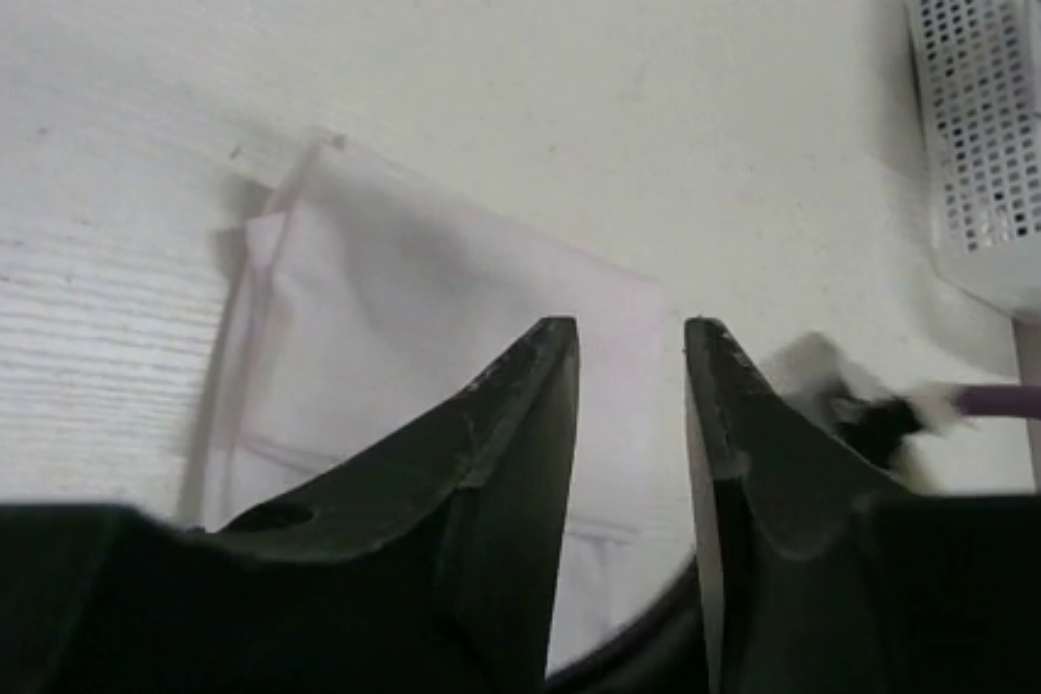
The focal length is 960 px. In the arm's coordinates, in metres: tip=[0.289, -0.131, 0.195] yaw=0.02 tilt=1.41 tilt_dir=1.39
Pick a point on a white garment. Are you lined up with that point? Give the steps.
White garment: at (384, 287)
Going straight down, the gripper lands at: (114, 474)
Gap right in the picture ≈ 0.074 m
Gap up in the picture ≈ 0.075 m
Picture right, in the arm's axes = (cos(yaw), sin(yaw)) = (cos(0.02), sin(0.02)) = (1.000, 0.020)
Picture up, in the arm's axes = (-sin(yaw), cos(yaw)) = (-0.020, 1.000)
Move = gap right * picture right + gap up * picture up = 0.074 * (1.000, 0.020) + 0.075 * (-0.020, 1.000) = (0.072, 0.076) m
Goal = tip + move = (0.289, -0.131) + (0.072, 0.076) = (0.361, -0.055) m
Distance to move = sqrt(0.072^2 + 0.076^2) = 0.105 m
Lined up (within 0.02 m)? 0.105 >= 0.02, so no
